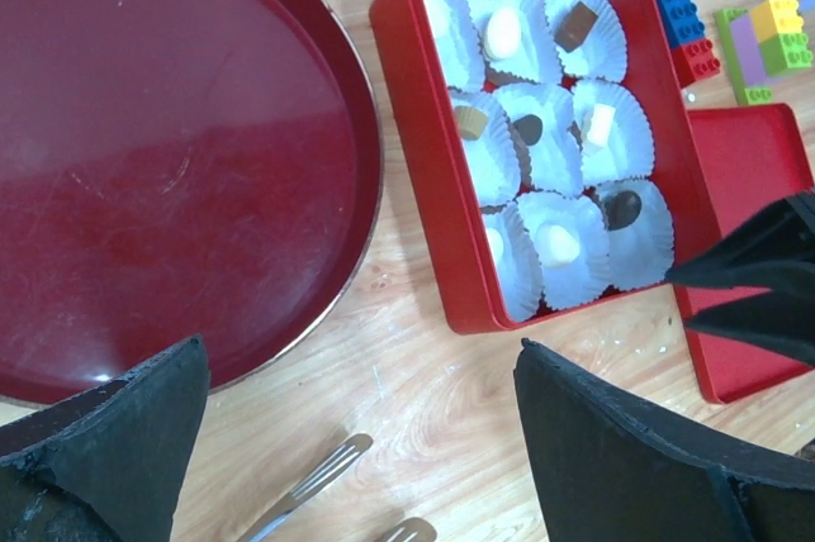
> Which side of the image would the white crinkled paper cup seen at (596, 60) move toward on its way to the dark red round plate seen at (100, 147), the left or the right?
left
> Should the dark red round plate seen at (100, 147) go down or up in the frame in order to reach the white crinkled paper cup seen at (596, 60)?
up
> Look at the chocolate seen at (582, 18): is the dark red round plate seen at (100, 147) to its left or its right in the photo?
left
